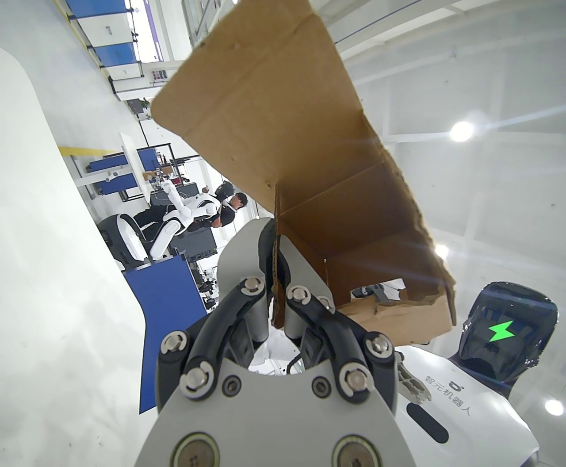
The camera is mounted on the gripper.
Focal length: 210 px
Prompt: how about point x=100, y=67, is it farther than 300 cm from the camera
Write 1 for yes and 0 for no.
Response: 1

Prompt: Roughly how far is point x=66, y=248 from point x=100, y=67 in the actual scene in cm?
Response: about 658.6 cm

Prompt: what is distance of point x=66, y=248 to the camera
(Unit: cm)
Response: about 31.8 cm

Prompt: What's the depth of point x=68, y=109 in this frame in cm?
Response: about 224.9 cm

Prompt: Could you estimate how far point x=214, y=372 is from the camera in cm?
Response: about 6.0 cm

Prompt: Point x=211, y=392 — depth in cm?
Response: about 5.7 cm

